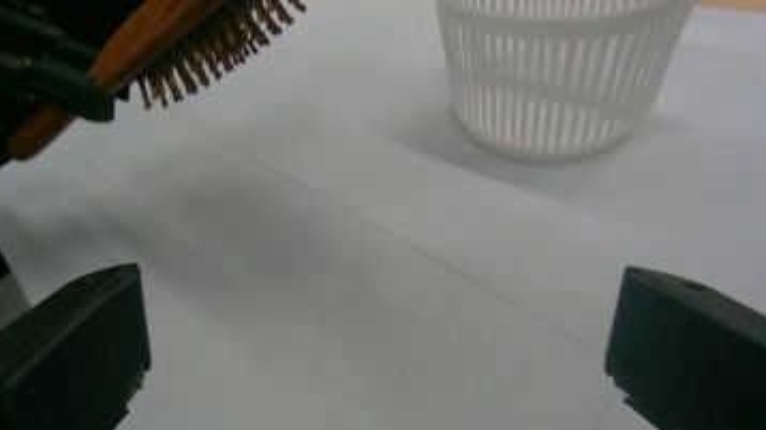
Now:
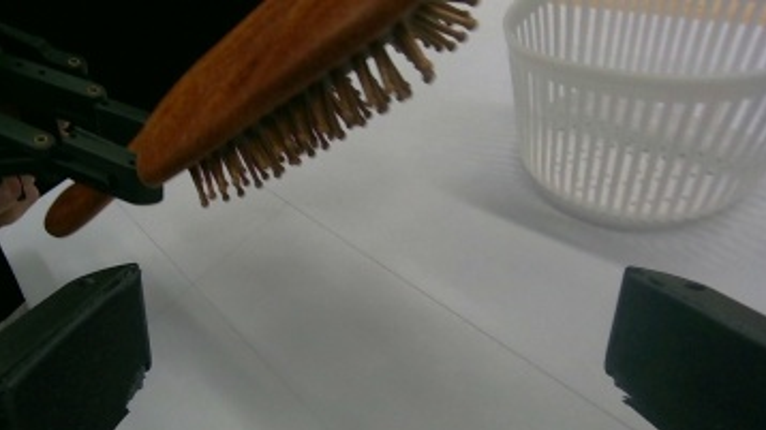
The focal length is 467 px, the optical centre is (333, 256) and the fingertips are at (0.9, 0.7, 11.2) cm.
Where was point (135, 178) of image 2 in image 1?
[94, 93]
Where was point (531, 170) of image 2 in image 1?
[459, 114]
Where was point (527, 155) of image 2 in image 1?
[457, 102]
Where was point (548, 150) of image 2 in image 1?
[472, 94]
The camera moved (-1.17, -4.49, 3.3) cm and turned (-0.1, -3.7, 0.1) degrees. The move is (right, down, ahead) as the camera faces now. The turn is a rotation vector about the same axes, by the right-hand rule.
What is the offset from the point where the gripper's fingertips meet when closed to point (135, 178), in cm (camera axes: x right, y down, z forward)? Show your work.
Match in image 1: (94, 93)
Lens distortion: small
With the camera's turn undone = (94, 93) rotated by (0.1, 3.7, -0.1) degrees = (130, 97)
Disparity in y = 97 - 178 = -81 px
Pixels from centre = 97 - 256 = -159 px
Depth = (focal length · move down - pixels from centre · move ahead) / disparity = (467 · (-4.49) - (-159) · 3.3) / (-81) = (-2096.83 - (-524.7)) / (-81) = -1572.13 / (-81) = 19.4 cm
Right of the camera = (x - centre x) · depth / focal length = (135 - 333) · 19.4 / 467 = -8.2 cm
Down from the camera = (y - centre y) · depth / focal length = (178 - 256) · 19.4 / 467 = -3.2 cm
From the fingertips = (right, down, depth) - fingertips = (-8.2, -3.2, 19.4) - (0.9, 0.7, 11.2) = (-9.1, -3.9, 8.2) cm
Between the fingers? no
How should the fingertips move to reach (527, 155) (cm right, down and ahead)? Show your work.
Match in image 1: (457, 102)
Lens distortion: small
With the camera's turn undone = (457, 102) rotated by (0.1, 3.7, -0.1) degrees = (490, 98)
Disparity in y = 98 - 155 = -57 px
Pixels from centre = 98 - 256 = -158 px
Depth = (focal length · move down - pixels from centre · move ahead) / disparity = (467 · (-4.49) - (-158) · 3.3) / (-57) = (-2096.83 - (-521.4)) / (-57) = -1575.43 / (-57) = 27.6 cm
Right of the camera = (x - centre x) · depth / focal length = (527 - 333) · 27.6 / 467 = 11.5 cm
Down from the camera = (y - centre y) · depth / focal length = (155 - 256) · 27.6 / 467 = -6.0 cm
From the fingertips = (right, down, depth) - fingertips = (11.5, -6.0, 27.6) - (0.9, 0.7, 11.2) = (10.6, -6.7, 16.4) cm
Between the fingers? no
